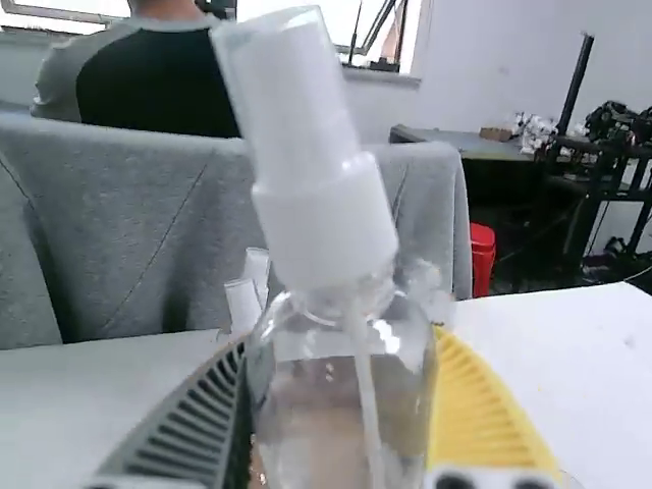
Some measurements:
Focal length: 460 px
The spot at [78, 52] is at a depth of 67.6 cm.
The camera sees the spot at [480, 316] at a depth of 56.7 cm.
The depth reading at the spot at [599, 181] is 173.1 cm.
